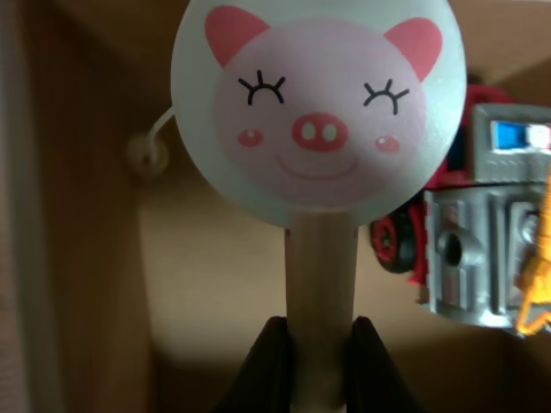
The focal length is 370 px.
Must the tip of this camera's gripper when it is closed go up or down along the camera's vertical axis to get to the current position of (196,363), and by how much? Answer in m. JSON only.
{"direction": "down", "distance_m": 0.038}

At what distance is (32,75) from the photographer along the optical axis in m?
0.09

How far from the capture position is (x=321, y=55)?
68 mm

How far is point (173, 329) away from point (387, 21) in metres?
0.15

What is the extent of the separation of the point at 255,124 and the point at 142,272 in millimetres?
122

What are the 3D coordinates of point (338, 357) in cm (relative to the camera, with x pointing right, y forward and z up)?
(1.4, 7.9, -3.2)

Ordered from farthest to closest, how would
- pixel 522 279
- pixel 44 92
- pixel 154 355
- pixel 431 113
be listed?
1. pixel 154 355
2. pixel 522 279
3. pixel 44 92
4. pixel 431 113

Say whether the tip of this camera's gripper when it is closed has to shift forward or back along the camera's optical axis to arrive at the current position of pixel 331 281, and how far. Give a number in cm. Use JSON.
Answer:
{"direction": "back", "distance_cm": 1.9}

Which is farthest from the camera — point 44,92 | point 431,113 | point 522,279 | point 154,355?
point 154,355

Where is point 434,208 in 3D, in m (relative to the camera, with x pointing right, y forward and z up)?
(0.060, 0.136, -0.001)

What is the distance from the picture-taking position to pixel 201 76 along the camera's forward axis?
0.07 m

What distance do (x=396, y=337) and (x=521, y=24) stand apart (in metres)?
0.15

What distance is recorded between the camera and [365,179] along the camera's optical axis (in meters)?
0.07

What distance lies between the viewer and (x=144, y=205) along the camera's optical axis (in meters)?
0.17

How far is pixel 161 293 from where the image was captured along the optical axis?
0.568 ft

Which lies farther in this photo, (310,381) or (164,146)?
(164,146)

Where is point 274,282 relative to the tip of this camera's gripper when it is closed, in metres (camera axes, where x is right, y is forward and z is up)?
(-0.008, 0.085, -0.003)

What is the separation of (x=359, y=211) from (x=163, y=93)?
124 mm

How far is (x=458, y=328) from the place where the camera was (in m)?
0.19

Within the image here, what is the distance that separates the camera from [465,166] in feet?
0.41

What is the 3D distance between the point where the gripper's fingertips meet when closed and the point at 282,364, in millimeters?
22

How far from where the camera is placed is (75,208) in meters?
0.11

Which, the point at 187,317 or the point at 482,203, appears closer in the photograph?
the point at 482,203

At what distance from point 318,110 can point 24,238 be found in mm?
66

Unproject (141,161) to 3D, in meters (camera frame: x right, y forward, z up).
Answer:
(-0.059, 0.171, 0.020)

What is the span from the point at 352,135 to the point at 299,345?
0.05 metres

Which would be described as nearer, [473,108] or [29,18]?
[29,18]
